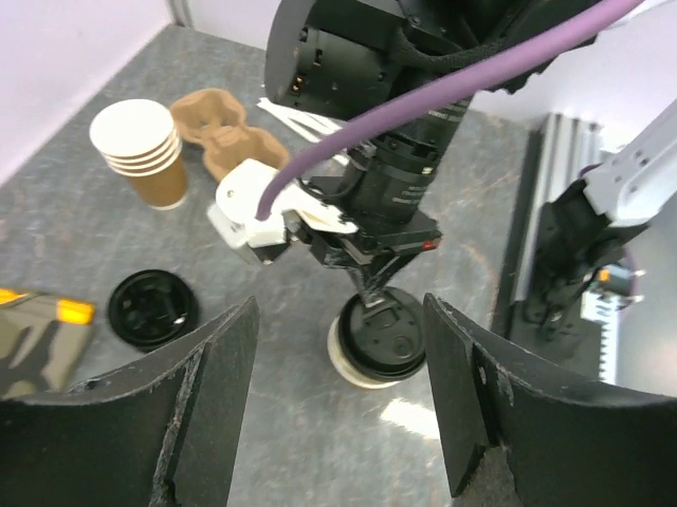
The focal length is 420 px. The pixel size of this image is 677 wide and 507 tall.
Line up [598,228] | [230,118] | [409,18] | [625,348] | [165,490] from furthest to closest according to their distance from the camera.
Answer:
[230,118] > [625,348] > [598,228] > [409,18] > [165,490]

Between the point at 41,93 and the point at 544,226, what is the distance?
762mm

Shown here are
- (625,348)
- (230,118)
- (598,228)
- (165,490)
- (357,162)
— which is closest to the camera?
(165,490)

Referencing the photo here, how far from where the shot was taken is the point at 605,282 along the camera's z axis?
55.4 centimetres

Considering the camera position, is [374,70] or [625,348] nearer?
[374,70]

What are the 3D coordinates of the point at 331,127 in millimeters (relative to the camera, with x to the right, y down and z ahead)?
(-21, -207, 671)

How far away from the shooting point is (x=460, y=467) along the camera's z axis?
103mm

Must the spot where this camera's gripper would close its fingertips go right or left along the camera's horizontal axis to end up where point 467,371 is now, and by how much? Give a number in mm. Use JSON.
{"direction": "right", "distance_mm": 30}

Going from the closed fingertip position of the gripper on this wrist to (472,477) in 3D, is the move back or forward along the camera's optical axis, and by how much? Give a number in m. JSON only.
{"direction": "back", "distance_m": 0.055}

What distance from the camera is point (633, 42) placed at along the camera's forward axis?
0.59 metres

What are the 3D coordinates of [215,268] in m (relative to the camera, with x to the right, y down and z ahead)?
(-0.168, 0.018, 0.539)

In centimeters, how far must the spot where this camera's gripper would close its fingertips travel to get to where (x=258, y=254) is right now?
9.1

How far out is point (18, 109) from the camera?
588mm

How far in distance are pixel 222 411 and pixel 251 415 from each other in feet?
1.25

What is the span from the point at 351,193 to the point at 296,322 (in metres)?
0.27

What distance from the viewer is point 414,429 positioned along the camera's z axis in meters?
0.46

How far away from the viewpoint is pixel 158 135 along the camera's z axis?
47.7 centimetres

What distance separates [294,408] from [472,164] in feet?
1.48

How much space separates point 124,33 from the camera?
0.72 m

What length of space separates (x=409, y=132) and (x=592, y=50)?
1.841ft

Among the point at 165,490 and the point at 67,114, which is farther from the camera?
the point at 67,114

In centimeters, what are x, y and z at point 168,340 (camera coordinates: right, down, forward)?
(-19.1, 9.3, 44.9)

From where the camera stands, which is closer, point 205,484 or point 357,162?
point 205,484

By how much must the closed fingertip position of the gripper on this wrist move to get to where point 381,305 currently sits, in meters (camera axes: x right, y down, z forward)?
(0.034, 0.027, 0.223)

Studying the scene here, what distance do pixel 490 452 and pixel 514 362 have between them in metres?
0.02

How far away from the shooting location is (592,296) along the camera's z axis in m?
0.55

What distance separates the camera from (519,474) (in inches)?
2.71
